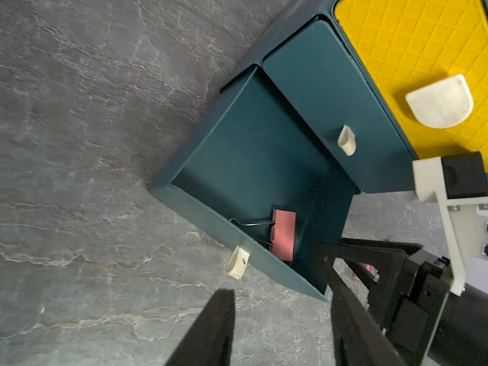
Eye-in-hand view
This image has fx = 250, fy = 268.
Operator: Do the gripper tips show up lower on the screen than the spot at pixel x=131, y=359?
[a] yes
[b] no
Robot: [b]
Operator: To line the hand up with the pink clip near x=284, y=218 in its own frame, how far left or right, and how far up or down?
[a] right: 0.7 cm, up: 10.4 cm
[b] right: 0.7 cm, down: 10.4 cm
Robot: [b]
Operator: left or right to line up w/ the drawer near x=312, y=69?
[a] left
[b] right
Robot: [b]
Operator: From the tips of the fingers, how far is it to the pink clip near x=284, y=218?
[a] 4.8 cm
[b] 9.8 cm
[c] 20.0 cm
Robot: [c]
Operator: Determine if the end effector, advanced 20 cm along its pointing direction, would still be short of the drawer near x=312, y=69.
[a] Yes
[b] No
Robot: [b]
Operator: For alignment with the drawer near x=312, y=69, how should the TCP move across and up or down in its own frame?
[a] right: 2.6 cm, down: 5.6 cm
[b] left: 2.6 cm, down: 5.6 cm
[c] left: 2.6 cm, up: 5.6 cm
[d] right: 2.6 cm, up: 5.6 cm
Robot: [d]
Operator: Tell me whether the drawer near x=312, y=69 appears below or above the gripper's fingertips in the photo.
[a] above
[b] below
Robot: [a]
